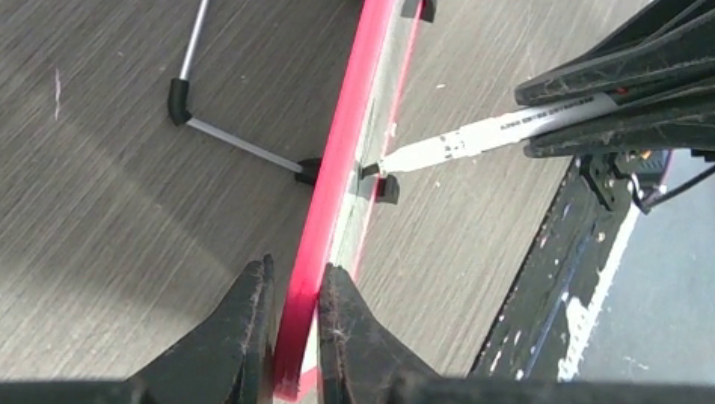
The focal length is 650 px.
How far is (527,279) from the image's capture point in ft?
1.952

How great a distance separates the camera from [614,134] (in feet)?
0.651

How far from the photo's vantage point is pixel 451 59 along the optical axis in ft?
1.736

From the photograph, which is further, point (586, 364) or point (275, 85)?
point (586, 364)

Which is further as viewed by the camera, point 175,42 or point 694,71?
point 175,42

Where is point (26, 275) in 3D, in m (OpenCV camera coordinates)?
(-0.164, 0.036, 0.309)

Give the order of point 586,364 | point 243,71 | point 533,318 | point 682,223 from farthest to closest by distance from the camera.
point 682,223
point 586,364
point 533,318
point 243,71

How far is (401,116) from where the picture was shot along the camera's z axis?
489 mm

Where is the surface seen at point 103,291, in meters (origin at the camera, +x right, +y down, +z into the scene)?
(-0.135, 0.048, 0.335)

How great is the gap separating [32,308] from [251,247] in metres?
0.132

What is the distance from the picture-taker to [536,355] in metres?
0.602

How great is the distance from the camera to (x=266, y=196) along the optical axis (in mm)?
406

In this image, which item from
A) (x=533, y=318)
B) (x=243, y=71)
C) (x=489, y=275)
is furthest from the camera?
(x=533, y=318)

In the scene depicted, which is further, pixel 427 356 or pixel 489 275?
pixel 489 275

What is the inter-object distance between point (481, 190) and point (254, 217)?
8.98 inches

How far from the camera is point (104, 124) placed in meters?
0.336

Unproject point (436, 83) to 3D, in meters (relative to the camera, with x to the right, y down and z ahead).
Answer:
(0.061, -0.093, 0.516)

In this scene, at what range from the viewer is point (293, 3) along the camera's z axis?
42.1cm

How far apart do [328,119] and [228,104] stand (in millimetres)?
78

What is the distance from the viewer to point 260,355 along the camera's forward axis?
0.101 meters

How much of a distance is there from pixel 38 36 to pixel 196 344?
27.8 centimetres

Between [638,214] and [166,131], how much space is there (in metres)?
0.560

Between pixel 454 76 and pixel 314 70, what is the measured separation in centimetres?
14.5
